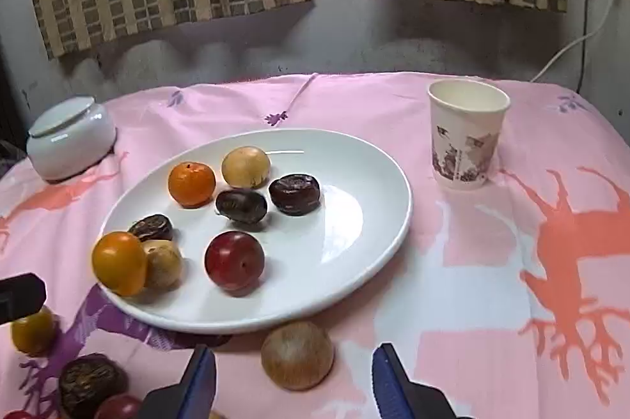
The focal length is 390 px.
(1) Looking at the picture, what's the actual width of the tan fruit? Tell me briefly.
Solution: To grasp the tan fruit, the gripper must open about 41 millimetres.
